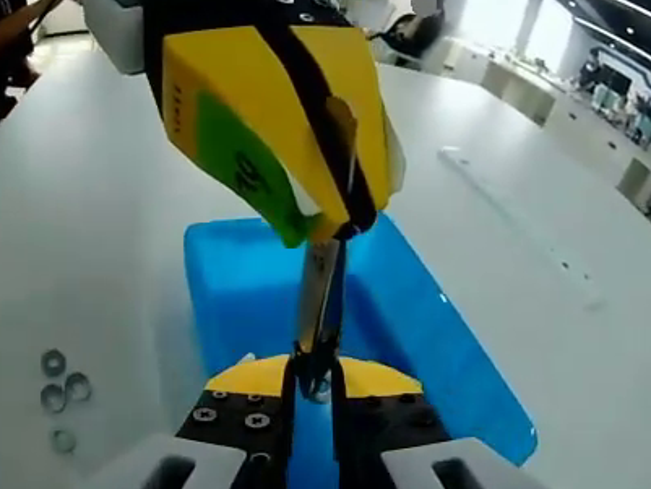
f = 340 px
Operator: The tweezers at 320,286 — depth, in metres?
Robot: 0.088 m.
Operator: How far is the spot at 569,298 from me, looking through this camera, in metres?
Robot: 0.279 m.
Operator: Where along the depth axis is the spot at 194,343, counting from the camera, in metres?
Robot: 0.174 m.
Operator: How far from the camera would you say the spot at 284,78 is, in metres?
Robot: 0.063 m.
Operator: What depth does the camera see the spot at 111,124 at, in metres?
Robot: 0.308 m.
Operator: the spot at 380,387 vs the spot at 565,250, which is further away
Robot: The spot at 565,250.
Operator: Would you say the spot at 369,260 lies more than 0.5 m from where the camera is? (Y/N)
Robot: N.
